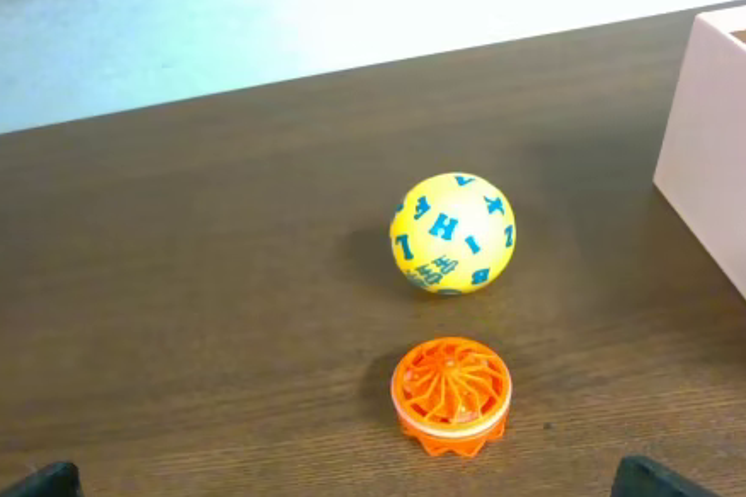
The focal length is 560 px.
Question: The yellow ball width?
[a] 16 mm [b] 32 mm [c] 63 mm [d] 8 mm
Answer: [c]

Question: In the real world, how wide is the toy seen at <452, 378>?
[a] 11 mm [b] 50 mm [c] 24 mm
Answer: [b]

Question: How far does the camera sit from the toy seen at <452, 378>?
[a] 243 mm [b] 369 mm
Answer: [a]

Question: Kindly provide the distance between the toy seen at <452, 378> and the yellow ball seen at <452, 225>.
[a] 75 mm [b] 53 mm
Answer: [a]

